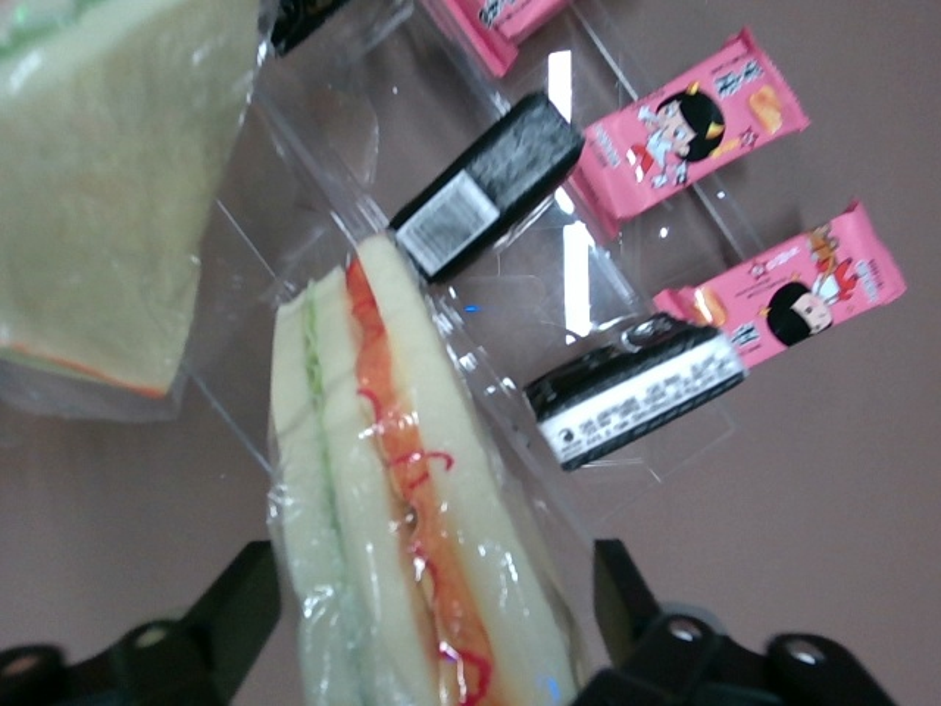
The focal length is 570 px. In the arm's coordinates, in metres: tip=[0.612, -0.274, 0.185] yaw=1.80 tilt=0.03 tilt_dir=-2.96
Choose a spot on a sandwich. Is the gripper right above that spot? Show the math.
Sandwich: at (397, 502)
Spot straight below the gripper: (441, 548)
Error right in the picture ≈ -0.007 m
Error up in the picture ≈ 0.024 m
Picture right, in the arm's axes = (cos(yaw), sin(yaw)) = (cos(1.80), sin(1.80)) = (-0.227, 0.974)
Picture up, in the arm's axes = (-sin(yaw), cos(yaw)) = (-0.974, -0.227)
Move = error right * picture right + error up * picture up = -0.007 * (-0.227, 0.974) + 0.024 * (-0.974, -0.227) = (-0.022, -0.012) m
New position = tip + move = (0.612, -0.274) + (-0.022, -0.012) = (0.590, -0.286) m
Distance to move = sqrt((-0.022)^2 + (-0.012)^2) = 0.025 m
Lined up (within 0.02 m)? 0.025 >= 0.02, so no
